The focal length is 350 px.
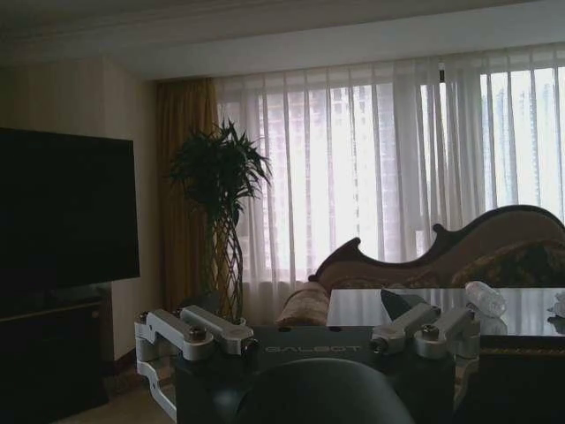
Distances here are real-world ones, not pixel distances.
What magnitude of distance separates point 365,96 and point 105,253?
2381mm

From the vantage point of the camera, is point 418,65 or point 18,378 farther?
point 418,65

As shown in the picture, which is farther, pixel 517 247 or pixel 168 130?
pixel 168 130

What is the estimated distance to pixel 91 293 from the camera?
2421 mm

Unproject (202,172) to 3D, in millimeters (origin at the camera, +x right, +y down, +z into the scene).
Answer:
(-540, -279, 2299)

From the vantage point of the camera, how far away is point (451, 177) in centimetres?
292.0

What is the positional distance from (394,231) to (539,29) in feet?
5.706

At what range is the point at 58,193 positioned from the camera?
2038 mm

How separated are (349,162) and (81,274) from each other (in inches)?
86.10

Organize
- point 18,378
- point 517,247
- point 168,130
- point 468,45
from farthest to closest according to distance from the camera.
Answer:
point 168,130, point 468,45, point 517,247, point 18,378

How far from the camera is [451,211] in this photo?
9.586 ft

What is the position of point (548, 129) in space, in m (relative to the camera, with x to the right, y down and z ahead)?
(2.159, -0.696, 2.816)

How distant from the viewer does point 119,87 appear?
2.579 metres

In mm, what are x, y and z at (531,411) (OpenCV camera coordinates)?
(530, 422, 739)

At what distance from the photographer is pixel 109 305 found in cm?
245.6

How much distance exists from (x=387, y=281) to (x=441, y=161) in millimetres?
1318

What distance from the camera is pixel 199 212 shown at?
9.889 ft

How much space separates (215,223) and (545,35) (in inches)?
107.07

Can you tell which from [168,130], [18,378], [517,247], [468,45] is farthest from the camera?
[168,130]

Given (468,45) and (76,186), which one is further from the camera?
(468,45)

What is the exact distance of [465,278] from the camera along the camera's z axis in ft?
6.773

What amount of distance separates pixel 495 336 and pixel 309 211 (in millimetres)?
2359

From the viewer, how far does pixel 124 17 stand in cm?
232.0
